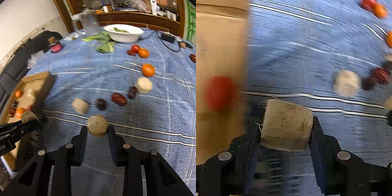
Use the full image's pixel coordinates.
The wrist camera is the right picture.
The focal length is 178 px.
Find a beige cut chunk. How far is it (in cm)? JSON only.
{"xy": [286, 129], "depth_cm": 10.3}
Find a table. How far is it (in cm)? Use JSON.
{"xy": [314, 36], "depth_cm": 24.4}
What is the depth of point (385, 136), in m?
0.203
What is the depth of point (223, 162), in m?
0.072
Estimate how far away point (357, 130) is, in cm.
19.6
